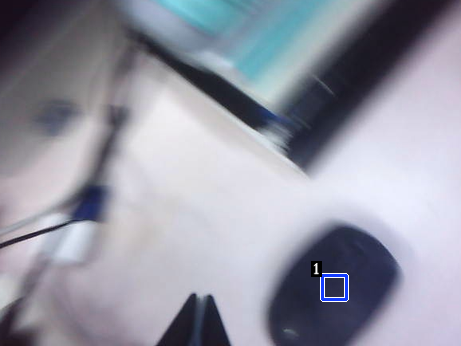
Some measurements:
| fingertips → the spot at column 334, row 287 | 15.6 cm |
